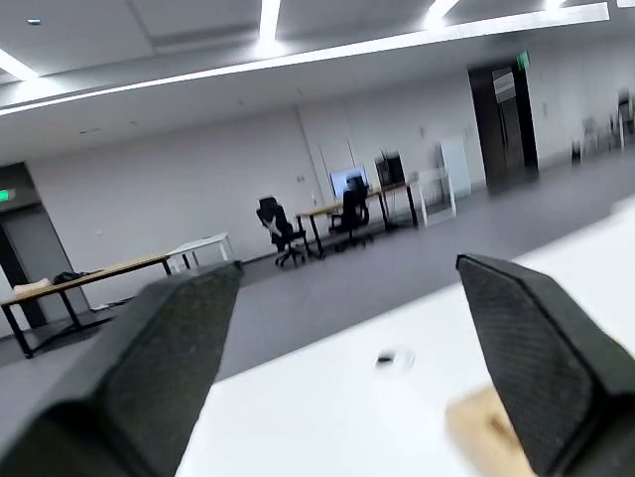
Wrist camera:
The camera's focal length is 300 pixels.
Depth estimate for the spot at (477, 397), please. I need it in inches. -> 12.2 inches.
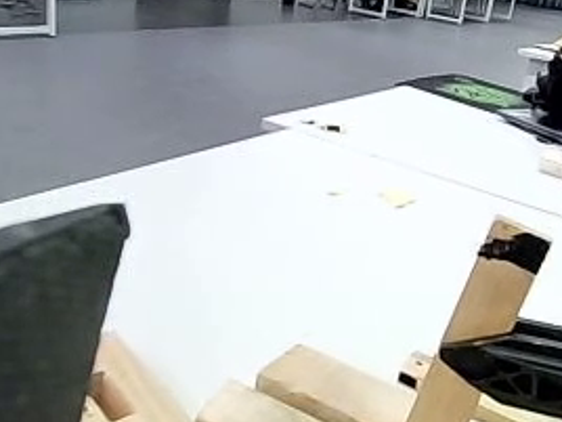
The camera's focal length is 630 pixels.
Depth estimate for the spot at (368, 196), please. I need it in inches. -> 26.3 inches.
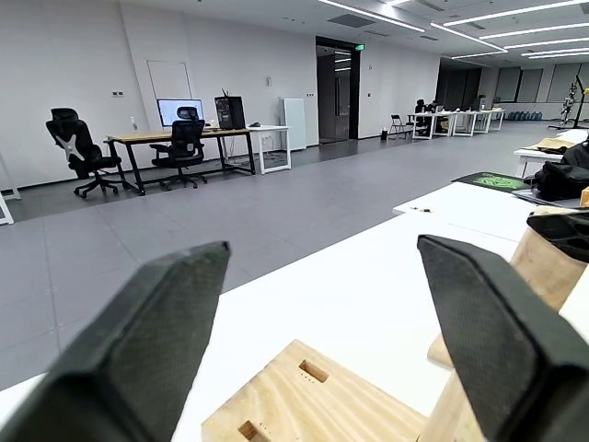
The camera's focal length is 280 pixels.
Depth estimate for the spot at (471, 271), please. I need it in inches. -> 2.7 inches.
